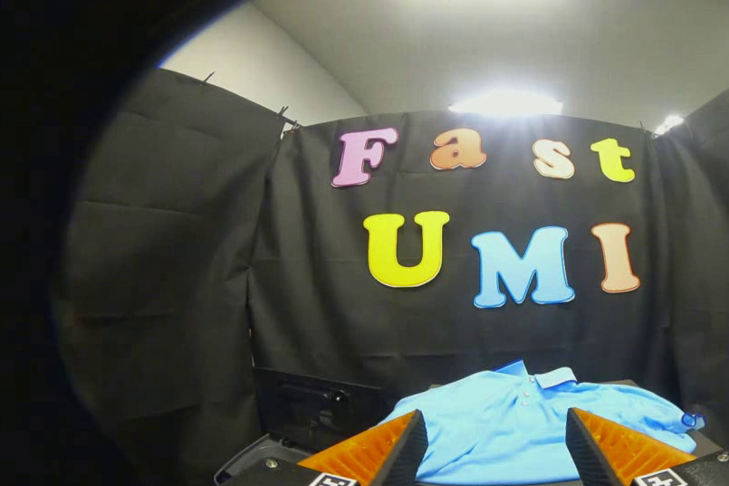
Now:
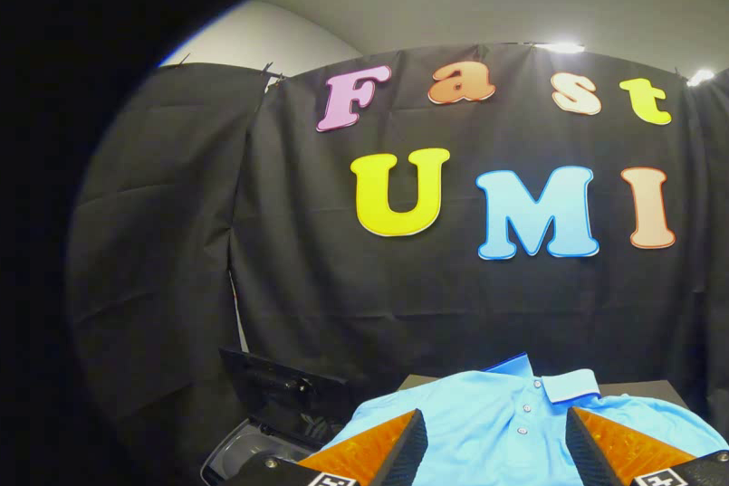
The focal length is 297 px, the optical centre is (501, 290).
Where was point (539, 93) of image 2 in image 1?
[522, 160]
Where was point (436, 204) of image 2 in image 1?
[437, 260]
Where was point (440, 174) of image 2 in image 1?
[441, 234]
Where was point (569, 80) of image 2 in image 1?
[547, 146]
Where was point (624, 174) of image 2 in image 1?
[594, 230]
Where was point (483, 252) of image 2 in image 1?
[477, 301]
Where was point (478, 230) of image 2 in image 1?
[473, 283]
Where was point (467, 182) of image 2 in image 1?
[464, 242]
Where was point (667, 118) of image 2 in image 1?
[631, 175]
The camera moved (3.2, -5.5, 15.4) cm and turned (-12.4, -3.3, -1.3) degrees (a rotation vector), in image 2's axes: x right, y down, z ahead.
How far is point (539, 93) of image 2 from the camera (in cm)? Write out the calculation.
Match in image 1: (522, 160)
Lens distortion: too large to triangulate
Estimated depth ≈ 77.1 cm
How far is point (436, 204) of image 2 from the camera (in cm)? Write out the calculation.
Match in image 1: (437, 260)
Lens distortion: too large to triangulate
Estimated depth ≈ 84.1 cm
